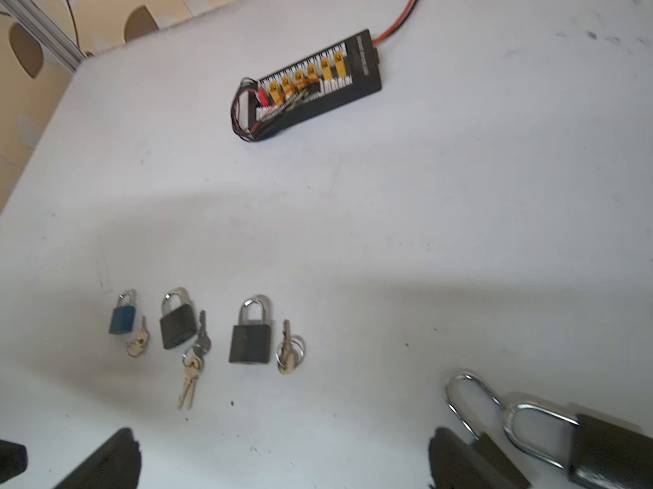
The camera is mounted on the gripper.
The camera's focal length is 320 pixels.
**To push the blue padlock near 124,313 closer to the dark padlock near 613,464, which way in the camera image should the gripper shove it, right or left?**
Right.

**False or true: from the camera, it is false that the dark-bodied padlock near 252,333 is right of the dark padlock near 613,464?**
True.

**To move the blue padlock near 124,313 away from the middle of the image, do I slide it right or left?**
Left.

